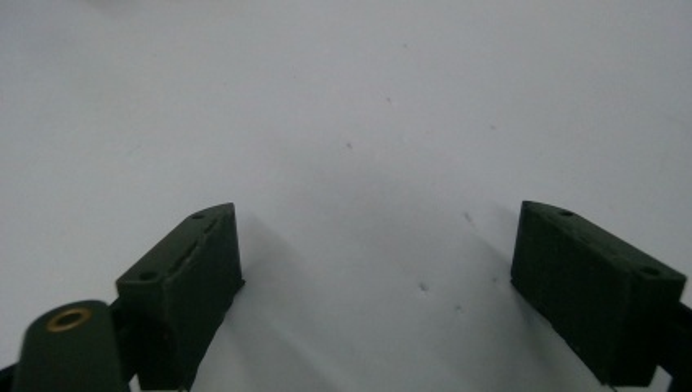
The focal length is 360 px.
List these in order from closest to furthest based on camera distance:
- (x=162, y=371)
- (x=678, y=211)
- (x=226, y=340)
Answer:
(x=162, y=371) → (x=226, y=340) → (x=678, y=211)

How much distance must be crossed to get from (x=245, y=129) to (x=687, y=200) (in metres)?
0.156

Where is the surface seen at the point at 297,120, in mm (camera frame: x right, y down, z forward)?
(-18, -28, 133)

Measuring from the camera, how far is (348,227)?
11.3cm

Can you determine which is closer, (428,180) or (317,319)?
(317,319)

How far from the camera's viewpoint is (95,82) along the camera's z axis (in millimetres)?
140

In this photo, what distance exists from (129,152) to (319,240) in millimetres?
75

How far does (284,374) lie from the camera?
9.3cm

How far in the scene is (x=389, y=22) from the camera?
6.25 inches

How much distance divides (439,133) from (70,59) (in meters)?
0.154

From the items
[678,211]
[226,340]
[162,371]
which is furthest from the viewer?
[678,211]

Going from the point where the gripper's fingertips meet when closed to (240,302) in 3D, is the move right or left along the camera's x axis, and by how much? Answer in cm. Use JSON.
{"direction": "left", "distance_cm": 3.5}

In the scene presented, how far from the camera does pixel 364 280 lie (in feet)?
0.345

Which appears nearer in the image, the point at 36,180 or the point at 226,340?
the point at 226,340

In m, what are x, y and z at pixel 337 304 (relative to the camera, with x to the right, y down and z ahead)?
(-0.002, 0.031, 0.102)

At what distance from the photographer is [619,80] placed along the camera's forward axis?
146 millimetres

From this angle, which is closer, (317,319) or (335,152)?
(317,319)

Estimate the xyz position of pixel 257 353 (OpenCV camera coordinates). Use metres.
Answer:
(-0.024, 0.043, 0.095)

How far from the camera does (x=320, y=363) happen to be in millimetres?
95

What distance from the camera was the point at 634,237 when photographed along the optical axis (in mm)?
115

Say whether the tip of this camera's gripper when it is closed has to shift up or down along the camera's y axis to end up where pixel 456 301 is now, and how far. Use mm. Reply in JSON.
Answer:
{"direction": "down", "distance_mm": 24}

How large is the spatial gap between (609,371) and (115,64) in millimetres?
186

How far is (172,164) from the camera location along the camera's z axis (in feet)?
0.402

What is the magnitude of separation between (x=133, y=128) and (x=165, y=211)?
3.9cm

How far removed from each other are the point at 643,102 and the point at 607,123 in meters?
0.021

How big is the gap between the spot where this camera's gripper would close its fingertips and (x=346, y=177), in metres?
0.018

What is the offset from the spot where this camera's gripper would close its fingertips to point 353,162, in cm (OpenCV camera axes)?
(-0.6, -1.8, 1.2)
